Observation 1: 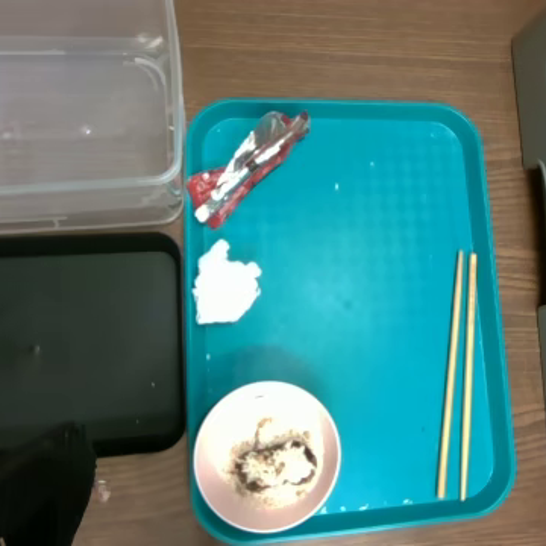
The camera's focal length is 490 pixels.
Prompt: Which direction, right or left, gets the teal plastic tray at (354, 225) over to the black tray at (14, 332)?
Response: Left.

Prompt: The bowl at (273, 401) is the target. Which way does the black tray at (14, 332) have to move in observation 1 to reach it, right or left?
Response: Right.

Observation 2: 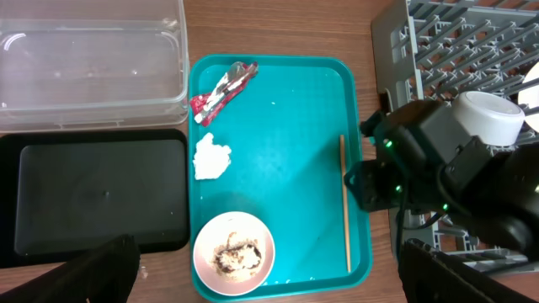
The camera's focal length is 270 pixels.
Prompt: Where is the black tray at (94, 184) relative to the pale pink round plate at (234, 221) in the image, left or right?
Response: Left.

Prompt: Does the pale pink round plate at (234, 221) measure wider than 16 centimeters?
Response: No.

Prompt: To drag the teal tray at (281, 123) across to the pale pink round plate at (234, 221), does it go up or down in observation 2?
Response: Down.

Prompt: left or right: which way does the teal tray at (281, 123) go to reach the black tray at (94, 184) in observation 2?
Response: Left.

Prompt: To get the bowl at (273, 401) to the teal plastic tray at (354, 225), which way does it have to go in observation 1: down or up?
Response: Up.

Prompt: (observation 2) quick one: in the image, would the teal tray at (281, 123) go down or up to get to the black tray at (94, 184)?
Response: Down.

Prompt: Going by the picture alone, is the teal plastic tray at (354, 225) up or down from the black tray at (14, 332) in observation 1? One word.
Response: Up.

